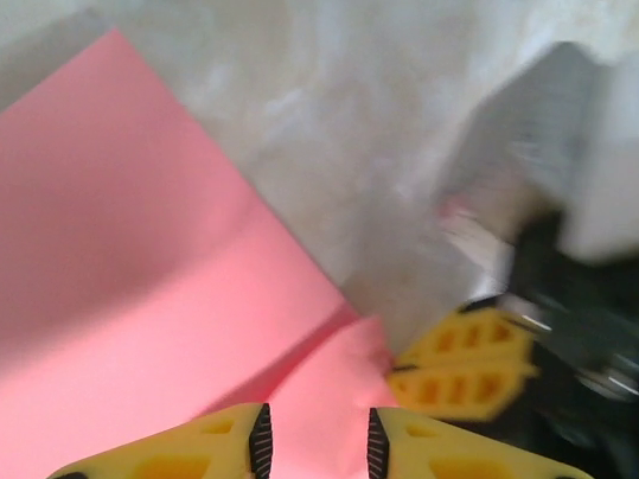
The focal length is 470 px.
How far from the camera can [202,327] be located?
0.433 ft

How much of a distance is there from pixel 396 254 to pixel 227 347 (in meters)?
0.068

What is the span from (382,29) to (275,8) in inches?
1.51

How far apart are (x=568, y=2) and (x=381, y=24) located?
104 millimetres

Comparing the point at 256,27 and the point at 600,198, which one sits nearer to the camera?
the point at 600,198

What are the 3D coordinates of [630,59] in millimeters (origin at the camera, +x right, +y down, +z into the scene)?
(52, -30, 79)

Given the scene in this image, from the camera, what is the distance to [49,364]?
112 millimetres

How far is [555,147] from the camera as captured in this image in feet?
0.228

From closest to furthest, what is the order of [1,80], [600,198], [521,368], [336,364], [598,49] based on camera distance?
[600,198], [1,80], [521,368], [336,364], [598,49]

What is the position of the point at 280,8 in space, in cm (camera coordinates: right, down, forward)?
(-1.1, -6.5, 13.3)

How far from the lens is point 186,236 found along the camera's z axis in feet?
0.416

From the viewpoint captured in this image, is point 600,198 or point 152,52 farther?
point 152,52

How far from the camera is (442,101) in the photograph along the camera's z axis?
0.558 ft

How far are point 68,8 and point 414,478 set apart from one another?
118 mm

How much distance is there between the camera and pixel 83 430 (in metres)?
0.118

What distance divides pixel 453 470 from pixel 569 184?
0.149 feet

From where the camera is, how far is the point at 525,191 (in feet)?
0.223

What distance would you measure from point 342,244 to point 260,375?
0.049 metres

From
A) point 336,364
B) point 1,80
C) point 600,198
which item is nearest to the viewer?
point 600,198

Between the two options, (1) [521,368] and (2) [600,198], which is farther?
(1) [521,368]

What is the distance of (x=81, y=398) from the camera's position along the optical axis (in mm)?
117

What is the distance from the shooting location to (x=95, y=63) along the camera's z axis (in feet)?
0.362

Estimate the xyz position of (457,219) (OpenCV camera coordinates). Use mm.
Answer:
(23, -3, 80)
